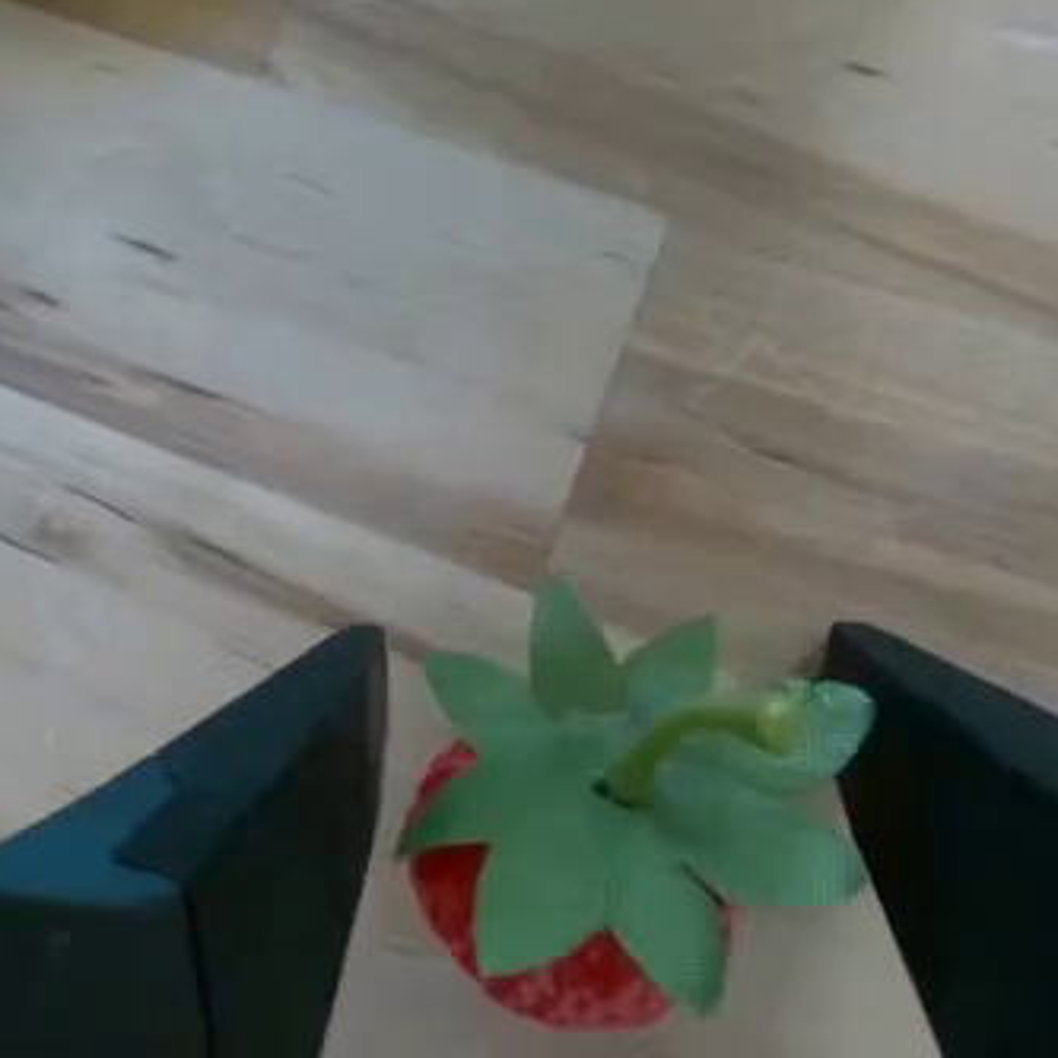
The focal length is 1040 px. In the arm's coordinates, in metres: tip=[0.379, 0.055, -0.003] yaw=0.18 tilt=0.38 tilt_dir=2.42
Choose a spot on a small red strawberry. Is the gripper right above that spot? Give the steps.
Small red strawberry: at (579, 865)
Going straight down, the gripper lands at: (611, 664)
Error right in the picture: about -0.001 m
Error up in the picture: about -0.014 m
Picture right, in the arm's axes = (cos(yaw), sin(yaw)) = (cos(0.18), sin(0.18)) = (0.984, 0.179)
Picture up, in the arm's axes = (-sin(yaw), cos(yaw)) = (-0.179, 0.984)
Move = error right * picture right + error up * picture up = -0.001 * (0.984, 0.179) + (-0.014) * (-0.179, 0.984) = (0.002, -0.014) m
Target = tip + move = (0.379, 0.055) + (0.002, -0.014) = (0.381, 0.041) m
Distance to move = sqrt(0.002^2 + (-0.014)^2) = 0.014 m
Lined up (within 0.02 m)? 0.014 < 0.02, so yes
